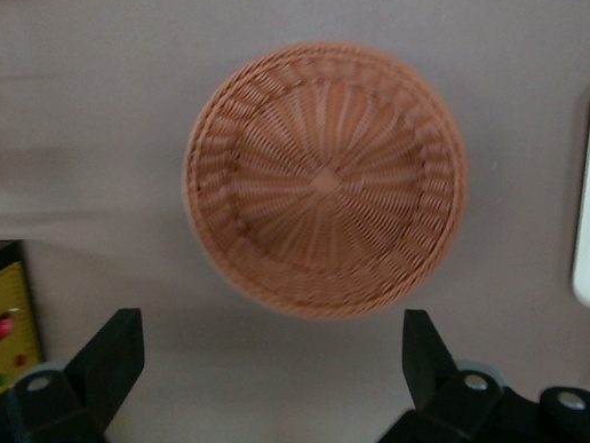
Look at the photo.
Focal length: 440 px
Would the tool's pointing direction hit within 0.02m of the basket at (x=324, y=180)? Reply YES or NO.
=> NO
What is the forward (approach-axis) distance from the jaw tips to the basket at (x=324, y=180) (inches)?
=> 13.5in
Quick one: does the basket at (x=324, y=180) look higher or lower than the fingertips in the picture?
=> higher
